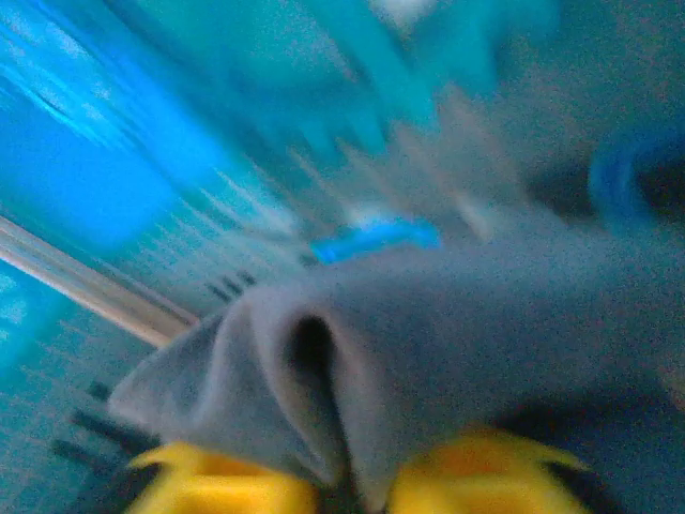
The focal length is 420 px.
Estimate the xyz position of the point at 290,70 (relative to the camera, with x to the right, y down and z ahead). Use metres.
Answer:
(-0.029, -0.104, 0.226)

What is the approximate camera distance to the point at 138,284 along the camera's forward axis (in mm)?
613

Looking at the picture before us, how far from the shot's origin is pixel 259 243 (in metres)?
0.391

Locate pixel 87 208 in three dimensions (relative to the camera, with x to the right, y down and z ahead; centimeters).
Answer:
(-28.4, -5.9, 45.9)

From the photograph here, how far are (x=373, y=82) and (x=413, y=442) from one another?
18.8cm

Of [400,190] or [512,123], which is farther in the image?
[400,190]

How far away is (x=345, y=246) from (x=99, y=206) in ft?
0.943

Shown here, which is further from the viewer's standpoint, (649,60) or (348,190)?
(348,190)

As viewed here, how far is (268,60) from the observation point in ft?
0.741

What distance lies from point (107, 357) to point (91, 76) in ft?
1.626

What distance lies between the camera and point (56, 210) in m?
0.497

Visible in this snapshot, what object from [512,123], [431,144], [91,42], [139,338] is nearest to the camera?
[512,123]

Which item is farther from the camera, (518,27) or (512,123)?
(512,123)

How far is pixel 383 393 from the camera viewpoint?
68 millimetres

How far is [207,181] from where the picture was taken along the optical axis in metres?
0.338

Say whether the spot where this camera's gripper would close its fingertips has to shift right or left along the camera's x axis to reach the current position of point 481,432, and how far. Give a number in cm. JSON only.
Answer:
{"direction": "right", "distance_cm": 2.2}

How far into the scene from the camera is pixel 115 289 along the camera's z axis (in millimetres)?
644

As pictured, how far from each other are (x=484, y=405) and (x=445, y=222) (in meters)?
0.211

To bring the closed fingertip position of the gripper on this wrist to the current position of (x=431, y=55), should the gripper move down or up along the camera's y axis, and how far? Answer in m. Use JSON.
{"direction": "up", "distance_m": 0.130}

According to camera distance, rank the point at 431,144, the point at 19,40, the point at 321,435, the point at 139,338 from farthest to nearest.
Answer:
the point at 139,338 > the point at 19,40 > the point at 431,144 > the point at 321,435

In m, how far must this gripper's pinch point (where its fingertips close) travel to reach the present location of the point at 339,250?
0.262

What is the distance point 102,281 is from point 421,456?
68.1 centimetres

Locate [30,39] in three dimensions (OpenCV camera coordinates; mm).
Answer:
(-207, -147, 275)

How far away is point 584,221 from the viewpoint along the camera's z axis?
238mm

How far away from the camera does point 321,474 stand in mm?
68

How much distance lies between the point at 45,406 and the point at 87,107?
1.578 ft

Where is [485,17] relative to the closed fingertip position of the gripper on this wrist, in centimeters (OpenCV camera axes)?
(5.7, -13.5, 7.9)
